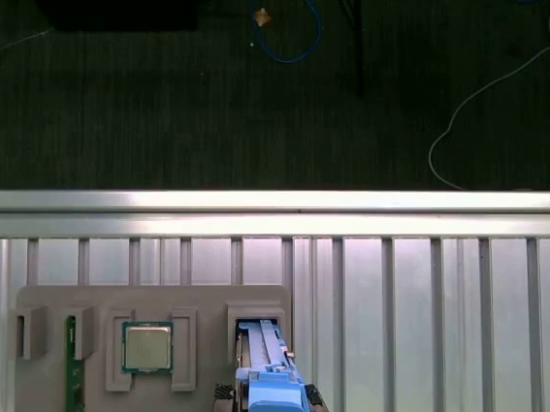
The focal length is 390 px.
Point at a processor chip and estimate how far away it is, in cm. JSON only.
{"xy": [145, 347], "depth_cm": 27.4}
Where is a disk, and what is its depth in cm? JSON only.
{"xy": [264, 360], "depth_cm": 18.0}
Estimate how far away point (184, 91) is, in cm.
112.5
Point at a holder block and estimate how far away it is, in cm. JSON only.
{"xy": [51, 301], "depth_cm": 28.5}
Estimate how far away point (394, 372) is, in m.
0.298
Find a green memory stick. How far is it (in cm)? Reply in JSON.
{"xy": [73, 389], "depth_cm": 26.7}
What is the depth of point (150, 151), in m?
1.113
